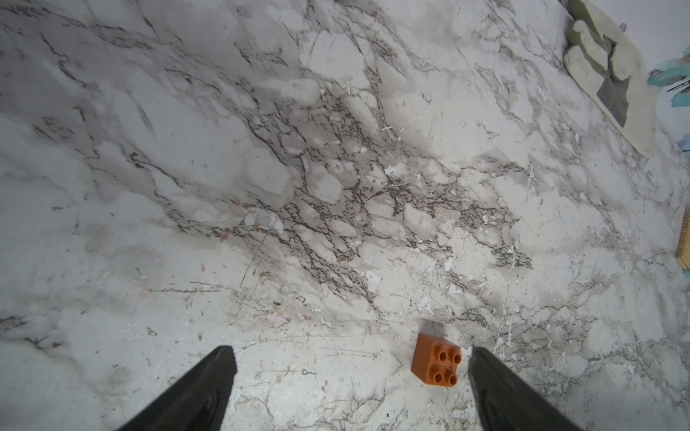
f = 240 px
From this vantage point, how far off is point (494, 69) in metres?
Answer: 0.262
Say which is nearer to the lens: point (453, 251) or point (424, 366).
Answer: point (424, 366)
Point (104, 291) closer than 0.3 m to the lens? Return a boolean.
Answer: True
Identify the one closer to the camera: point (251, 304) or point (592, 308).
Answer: point (251, 304)
